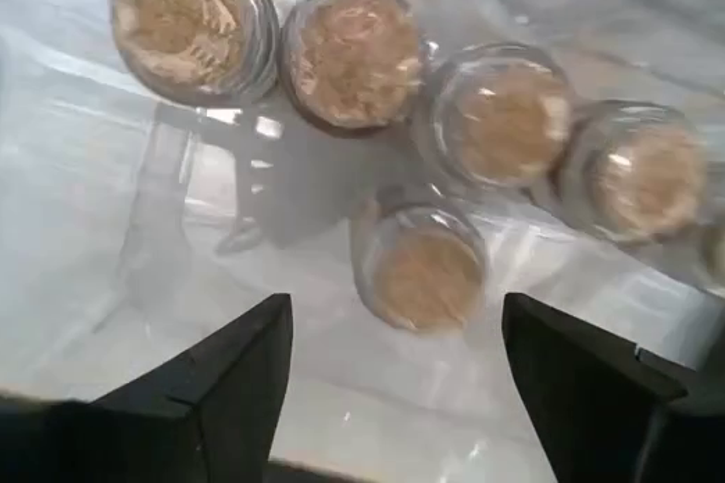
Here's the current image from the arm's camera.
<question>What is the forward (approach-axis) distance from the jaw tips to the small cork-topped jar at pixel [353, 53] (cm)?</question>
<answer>2.0 cm</answer>
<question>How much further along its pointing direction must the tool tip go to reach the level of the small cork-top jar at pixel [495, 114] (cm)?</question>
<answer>1.9 cm</answer>
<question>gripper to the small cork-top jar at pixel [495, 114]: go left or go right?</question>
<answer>right</answer>
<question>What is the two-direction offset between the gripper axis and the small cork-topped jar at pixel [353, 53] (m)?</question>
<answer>0.011 m left; 0.058 m up</answer>
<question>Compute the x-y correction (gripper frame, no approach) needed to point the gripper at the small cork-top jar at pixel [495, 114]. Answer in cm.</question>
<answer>2.4 cm right; 4.4 cm up</answer>
